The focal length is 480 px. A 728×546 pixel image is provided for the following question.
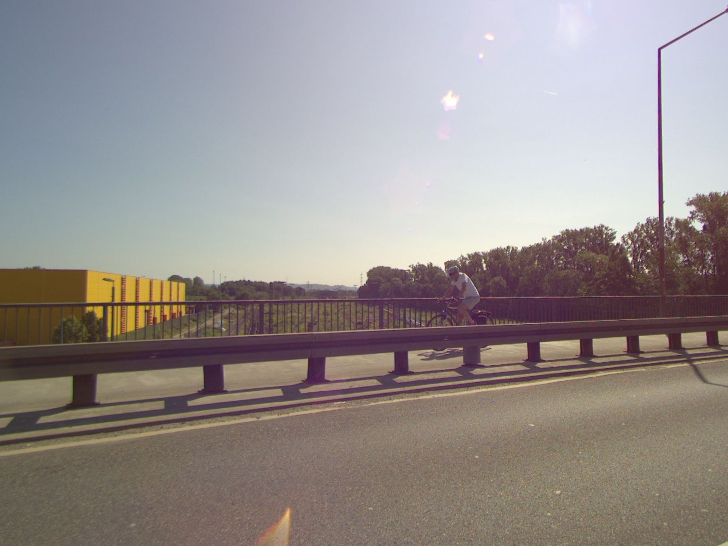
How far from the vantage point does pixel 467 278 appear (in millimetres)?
9735

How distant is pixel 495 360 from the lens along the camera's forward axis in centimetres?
769

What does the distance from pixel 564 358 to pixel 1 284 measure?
3791 inches

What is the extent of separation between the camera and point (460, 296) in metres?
9.48

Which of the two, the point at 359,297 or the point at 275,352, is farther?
the point at 359,297

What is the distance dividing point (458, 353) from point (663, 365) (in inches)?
133

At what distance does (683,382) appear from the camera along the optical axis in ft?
21.6

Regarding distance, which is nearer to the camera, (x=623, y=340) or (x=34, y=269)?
(x=623, y=340)

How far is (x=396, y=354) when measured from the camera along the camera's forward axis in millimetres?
6976

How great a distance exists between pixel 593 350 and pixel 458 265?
299 centimetres

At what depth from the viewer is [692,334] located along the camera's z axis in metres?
11.5

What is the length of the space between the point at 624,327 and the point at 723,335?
4651 millimetres

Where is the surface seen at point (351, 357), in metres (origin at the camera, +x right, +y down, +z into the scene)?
(-0.20, 1.38, 8.03)

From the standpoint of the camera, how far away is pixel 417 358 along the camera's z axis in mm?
8014

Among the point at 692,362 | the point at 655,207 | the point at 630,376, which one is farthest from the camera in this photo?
the point at 655,207

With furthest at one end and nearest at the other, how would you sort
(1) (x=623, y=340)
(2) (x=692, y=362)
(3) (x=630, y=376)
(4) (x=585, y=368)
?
(1) (x=623, y=340)
(2) (x=692, y=362)
(4) (x=585, y=368)
(3) (x=630, y=376)

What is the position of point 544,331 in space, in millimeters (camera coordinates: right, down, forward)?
(3051, 957, 7903)

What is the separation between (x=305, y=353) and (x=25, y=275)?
93.7 metres

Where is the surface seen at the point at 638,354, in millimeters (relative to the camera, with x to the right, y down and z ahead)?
(5044, 1450, 8482)

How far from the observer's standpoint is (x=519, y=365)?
291 inches

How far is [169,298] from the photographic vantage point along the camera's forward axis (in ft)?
26.7

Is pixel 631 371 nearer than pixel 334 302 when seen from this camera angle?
Yes

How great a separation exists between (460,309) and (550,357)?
235 centimetres
